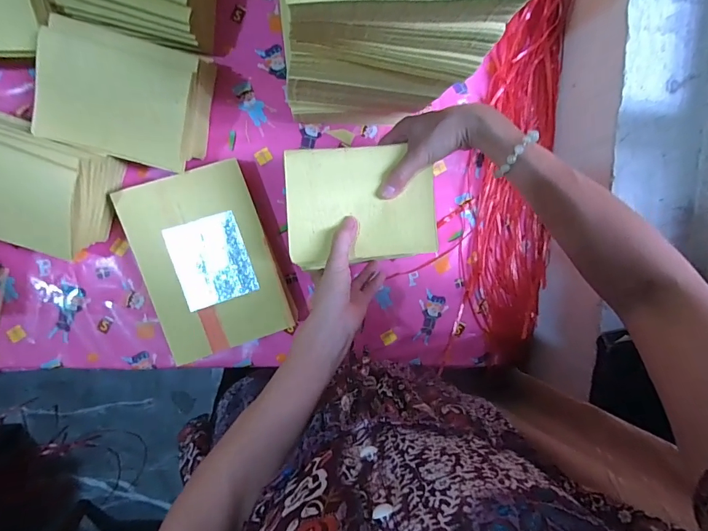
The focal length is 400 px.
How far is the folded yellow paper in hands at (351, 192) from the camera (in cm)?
44.5
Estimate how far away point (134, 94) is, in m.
0.448
